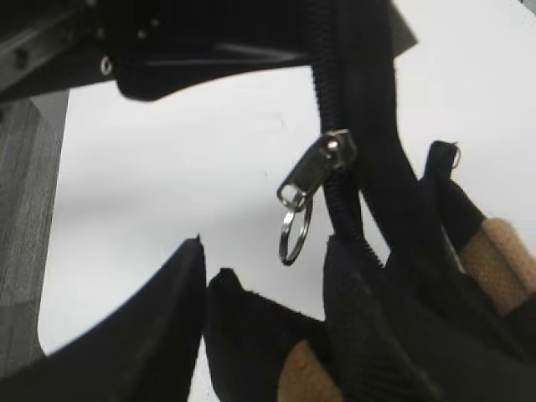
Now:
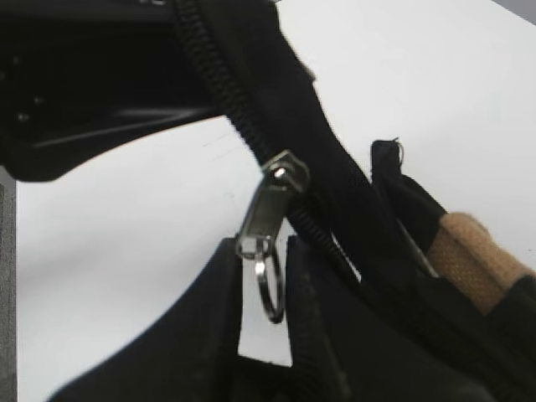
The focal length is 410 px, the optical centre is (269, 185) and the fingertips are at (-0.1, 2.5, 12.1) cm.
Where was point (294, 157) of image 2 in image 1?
[350, 137]
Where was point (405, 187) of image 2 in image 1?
[455, 187]
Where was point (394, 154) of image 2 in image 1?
[449, 157]
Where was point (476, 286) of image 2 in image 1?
[501, 287]
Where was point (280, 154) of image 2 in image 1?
[341, 130]
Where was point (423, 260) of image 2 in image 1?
[454, 258]
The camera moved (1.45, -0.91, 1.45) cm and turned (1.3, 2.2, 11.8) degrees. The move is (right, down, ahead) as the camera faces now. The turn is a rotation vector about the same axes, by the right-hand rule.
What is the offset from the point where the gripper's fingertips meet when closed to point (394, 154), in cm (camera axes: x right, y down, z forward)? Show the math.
In image 1: (449, 157)
Lens distortion: small
Corrected for the turn = (449, 157) rotated by (-1.3, -2.2, -11.8) degrees = (422, 133)
Disparity in x = 422 - 394 = 28 px
Pixels from centre = 422 - 269 = 153 px
Depth = (focal length · move right - pixels from centre · move ahead) / disparity = (410 · 1.45 - 153 · 1.45) / 28 = (594.5 - 221.85) / 28 = 372.65 / 28 = 13.3 cm
Right of the camera = (x - centre x) · depth / focal length = (394 - 269) · 13.3 / 410 = 4.1 cm
Down from the camera = (y - centre y) · depth / focal length = (154 - 185) · 13.3 / 410 = -1.0 cm
From the fingertips = (right, down, depth) - fingertips = (4.1, -1.0, 13.3) - (-0.1, 2.5, 12.1) = (4.2, -3.5, 1.2) cm
If I closed now, would that point be between the fingertips? no
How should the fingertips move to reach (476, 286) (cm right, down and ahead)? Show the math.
In image 1: (501, 287)
Lens distortion: small
Corrected for the turn = (501, 287) rotated by (-1.3, -2.2, -11.8) degrees = (498, 247)
Disparity in y = 247 - 286 = -39 px
Pixels from centre = 247 - 185 = 62 px
Depth = (focal length · move down - pixels from centre · move ahead) / disparity = (410 · (-0.91) - 62 · 1.45) / (-39) = (-373.1 - 89.9) / (-39) = -463 / (-39) = 11.9 cm
Right of the camera = (x - centre x) · depth / focal length = (476 - 269) · 11.9 / 410 = 6.0 cm
Down from the camera = (y - centre y) · depth / focal length = (286 - 185) · 11.9 / 410 = 2.9 cm
From the fingertips = (right, down, depth) - fingertips = (6.0, 2.9, 11.9) - (-0.1, 2.5, 12.1) = (6.1, 0.4, -0.2) cm
If I closed now, would that point be between the fingertips? no
